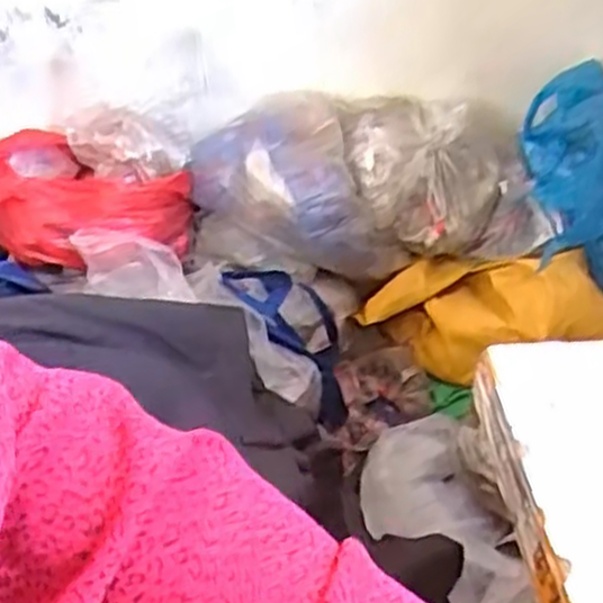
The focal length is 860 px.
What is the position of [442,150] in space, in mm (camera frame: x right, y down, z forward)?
(222, -237, 1404)

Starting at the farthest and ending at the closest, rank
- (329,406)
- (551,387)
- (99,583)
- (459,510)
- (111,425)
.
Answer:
1. (329,406)
2. (459,510)
3. (551,387)
4. (111,425)
5. (99,583)

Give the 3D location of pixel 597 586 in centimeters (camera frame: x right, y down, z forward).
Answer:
(15.7, 15.2, 45.4)

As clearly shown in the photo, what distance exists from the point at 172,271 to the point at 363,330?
0.361m

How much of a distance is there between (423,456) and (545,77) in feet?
2.182

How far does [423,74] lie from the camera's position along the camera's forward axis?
1489mm

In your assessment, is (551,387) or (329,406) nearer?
(551,387)

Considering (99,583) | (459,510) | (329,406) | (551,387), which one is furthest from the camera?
(329,406)

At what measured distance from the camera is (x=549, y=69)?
1.491 m

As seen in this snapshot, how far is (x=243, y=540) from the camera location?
0.852 feet

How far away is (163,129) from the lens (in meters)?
1.346

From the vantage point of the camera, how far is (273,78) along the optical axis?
56.33 inches

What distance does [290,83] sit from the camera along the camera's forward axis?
1.442 meters

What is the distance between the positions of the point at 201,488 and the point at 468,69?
1331mm

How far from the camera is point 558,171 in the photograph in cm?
138.3

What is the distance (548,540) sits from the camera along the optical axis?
1.571ft

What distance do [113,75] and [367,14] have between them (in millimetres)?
418

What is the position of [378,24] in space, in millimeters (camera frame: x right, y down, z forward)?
(120, -436, 1416)

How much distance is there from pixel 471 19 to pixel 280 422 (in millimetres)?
796

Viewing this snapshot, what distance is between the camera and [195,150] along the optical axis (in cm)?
141.6

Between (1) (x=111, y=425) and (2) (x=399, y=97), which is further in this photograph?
(2) (x=399, y=97)

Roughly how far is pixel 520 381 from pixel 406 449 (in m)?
0.816
